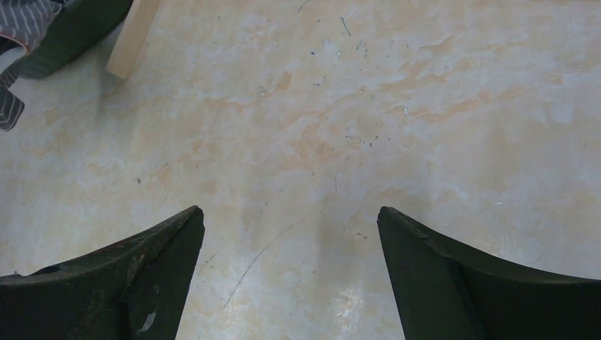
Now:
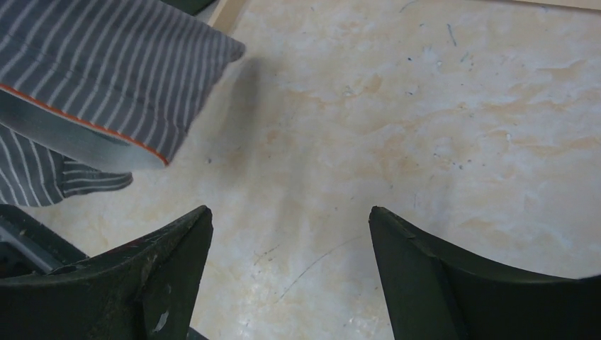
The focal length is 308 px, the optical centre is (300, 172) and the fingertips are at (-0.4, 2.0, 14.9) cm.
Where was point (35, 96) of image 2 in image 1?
out of view
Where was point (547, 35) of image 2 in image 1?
[422, 17]
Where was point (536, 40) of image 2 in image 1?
[414, 22]
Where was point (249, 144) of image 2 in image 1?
[175, 157]
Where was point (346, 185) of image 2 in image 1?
[273, 181]
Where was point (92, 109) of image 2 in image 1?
out of view
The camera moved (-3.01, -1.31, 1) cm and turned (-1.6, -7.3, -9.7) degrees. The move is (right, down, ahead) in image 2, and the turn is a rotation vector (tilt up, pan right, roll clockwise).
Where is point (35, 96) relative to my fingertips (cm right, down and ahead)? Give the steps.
In image 1: out of view, so can't triangulate
Depth ≈ 15.9 cm
Right of the camera ≈ -13.9 cm
Down from the camera ≈ -4.0 cm
Offset = (right, down, depth) − fingertips = (-13.9, -4.0, 15.9) − (-0.4, 2.0, 14.9) = (-13.5, -6.0, 1.0) cm
Between the fingers? no
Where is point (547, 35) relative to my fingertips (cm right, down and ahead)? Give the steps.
In image 1: (422, 17)
Lens distortion: small
With the camera's turn undone = (422, 17) rotated by (1.6, 7.3, 9.7) degrees = (500, 23)
Disparity in x = 500 − 547 = -47 px
Pixels from centre = 500 − 300 = 200 px
Depth = (focal length × move right − pixels from centre × move ahead) ÷ disparity = (308 × (-3.01) − 200 × 1) ÷ (-47) = (-927.08 − 200) ÷ (-47) = -1127.08 ÷ (-47) = 24.0 cm
Right of the camera ≈ 19.6 cm
Down from the camera ≈ -10.9 cm
Offset = (right, down, depth) − fingertips = (19.6, -10.9, 24.0) − (-0.4, 2.0, 14.9) = (20.0, -12.9, 9.1) cm
Between the fingers? no
